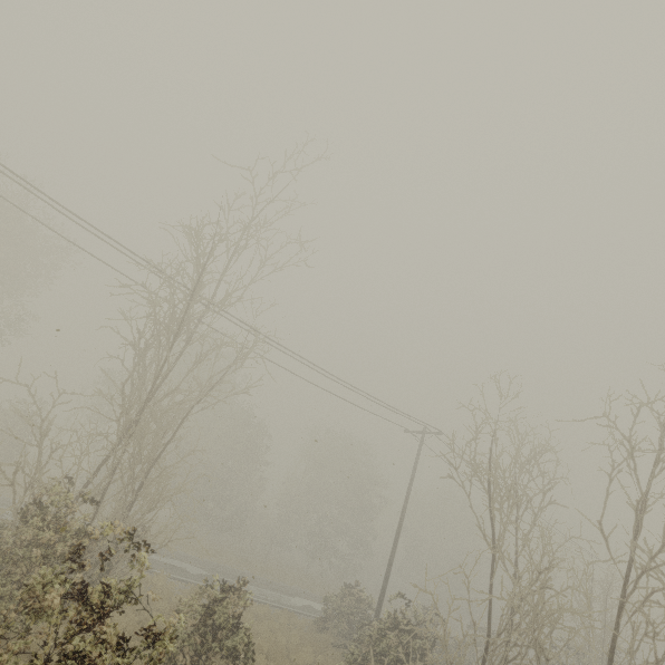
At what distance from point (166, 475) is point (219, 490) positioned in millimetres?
21720

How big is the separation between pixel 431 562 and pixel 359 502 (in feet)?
51.6

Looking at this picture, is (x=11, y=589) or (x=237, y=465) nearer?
(x=11, y=589)

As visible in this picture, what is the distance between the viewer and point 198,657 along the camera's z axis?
9639 millimetres

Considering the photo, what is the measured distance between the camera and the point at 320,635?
18.9 metres

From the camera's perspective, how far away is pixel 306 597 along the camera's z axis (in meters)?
27.5

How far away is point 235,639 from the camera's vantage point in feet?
31.8

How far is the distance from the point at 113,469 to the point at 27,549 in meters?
3.12

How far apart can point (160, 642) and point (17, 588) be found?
653 centimetres

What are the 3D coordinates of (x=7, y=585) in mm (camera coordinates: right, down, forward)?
(-7199, 5619, 8023)

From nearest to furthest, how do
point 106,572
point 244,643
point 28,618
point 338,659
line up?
point 28,618 < point 244,643 < point 106,572 < point 338,659

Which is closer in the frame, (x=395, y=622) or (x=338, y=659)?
(x=395, y=622)

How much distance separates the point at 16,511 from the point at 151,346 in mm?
5805

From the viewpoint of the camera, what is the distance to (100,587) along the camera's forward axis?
579 centimetres

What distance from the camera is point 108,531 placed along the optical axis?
19.3 feet

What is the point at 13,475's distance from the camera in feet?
33.8

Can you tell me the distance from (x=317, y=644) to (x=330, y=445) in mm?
24576

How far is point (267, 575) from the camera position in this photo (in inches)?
1257

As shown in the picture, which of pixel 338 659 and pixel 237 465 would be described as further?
pixel 237 465

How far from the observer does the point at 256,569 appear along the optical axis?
101ft

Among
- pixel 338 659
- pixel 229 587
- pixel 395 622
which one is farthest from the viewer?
pixel 338 659
